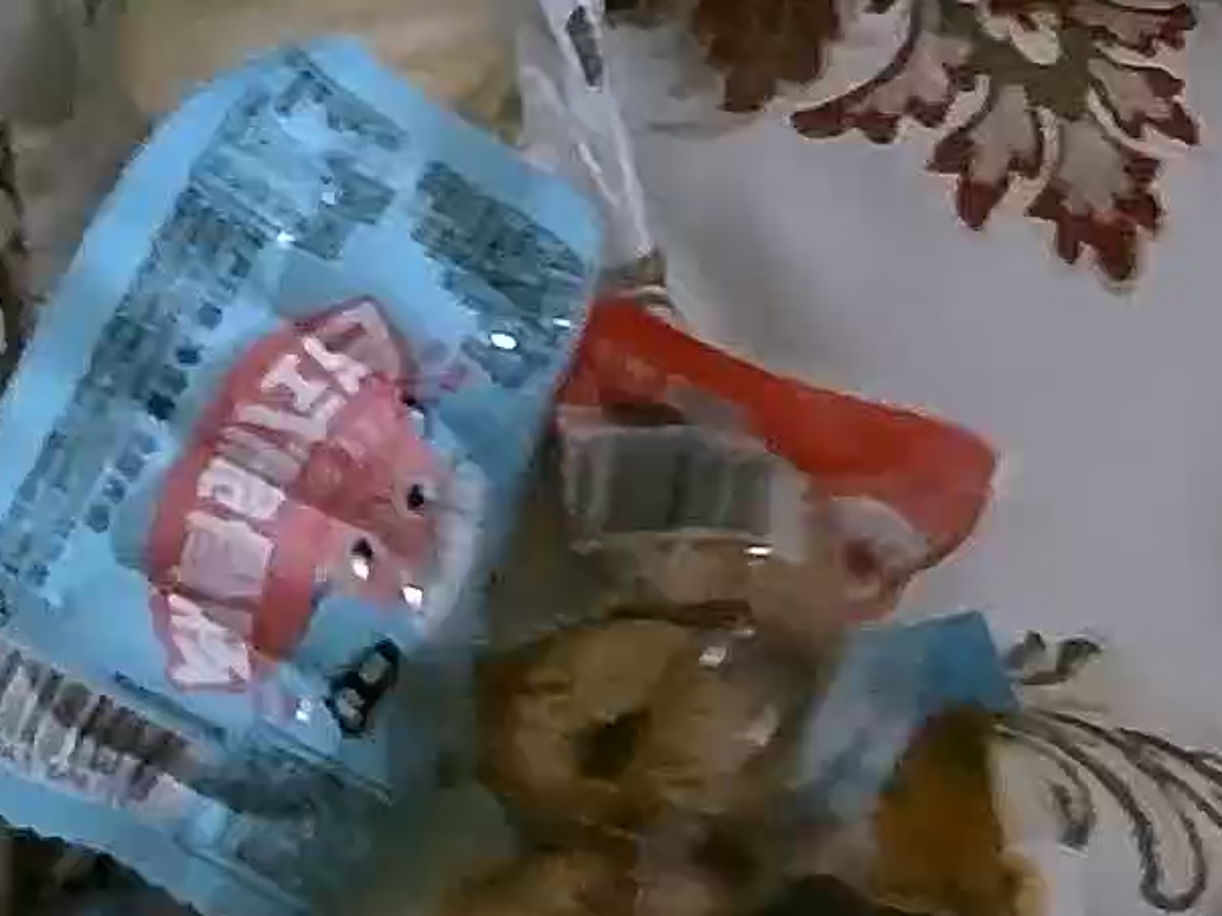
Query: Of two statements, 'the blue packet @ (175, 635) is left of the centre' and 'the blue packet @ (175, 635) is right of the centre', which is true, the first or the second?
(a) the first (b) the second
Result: (a)
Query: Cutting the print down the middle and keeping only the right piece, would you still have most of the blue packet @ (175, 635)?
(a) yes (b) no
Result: (b)
